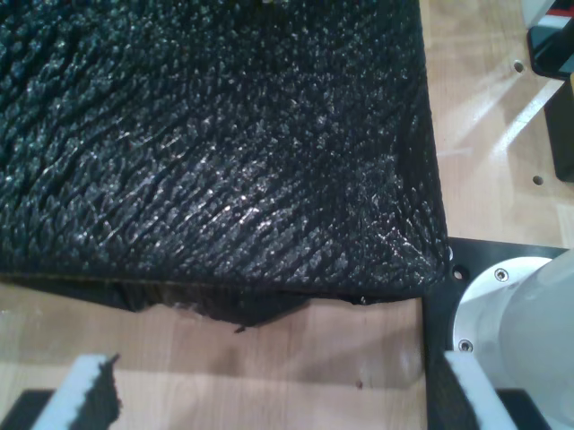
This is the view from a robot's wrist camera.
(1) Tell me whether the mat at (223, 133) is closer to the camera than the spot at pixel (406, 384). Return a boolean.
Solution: true
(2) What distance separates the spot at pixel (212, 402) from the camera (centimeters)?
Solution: 31.1 cm.
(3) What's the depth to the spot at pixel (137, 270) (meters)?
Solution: Its depth is about 0.242 m.
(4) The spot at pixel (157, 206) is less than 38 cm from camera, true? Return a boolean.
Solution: true
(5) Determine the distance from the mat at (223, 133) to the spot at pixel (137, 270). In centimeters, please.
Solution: About 8.0 cm.
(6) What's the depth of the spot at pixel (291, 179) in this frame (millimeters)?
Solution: 266 mm from the camera.
